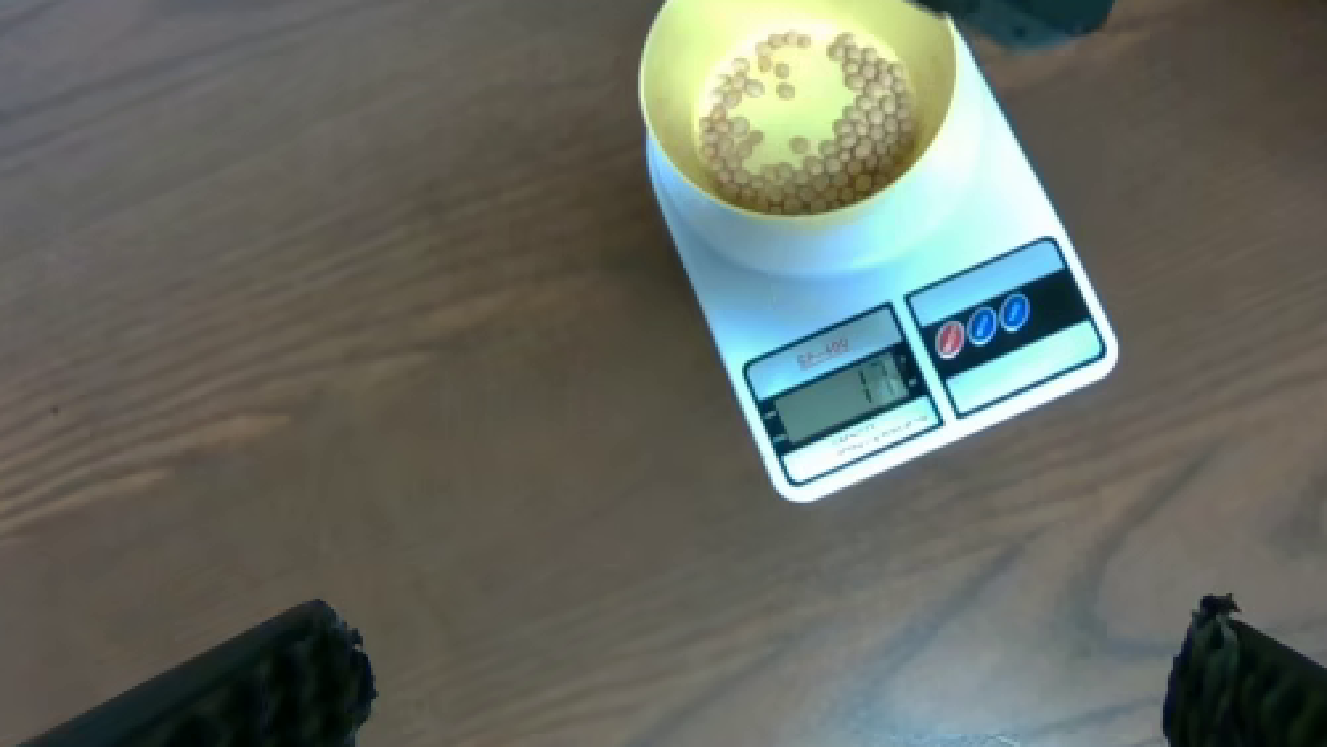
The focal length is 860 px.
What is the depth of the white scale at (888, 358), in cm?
36.0
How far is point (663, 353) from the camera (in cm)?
38.5
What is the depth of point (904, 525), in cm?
35.7
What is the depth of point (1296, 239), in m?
0.369
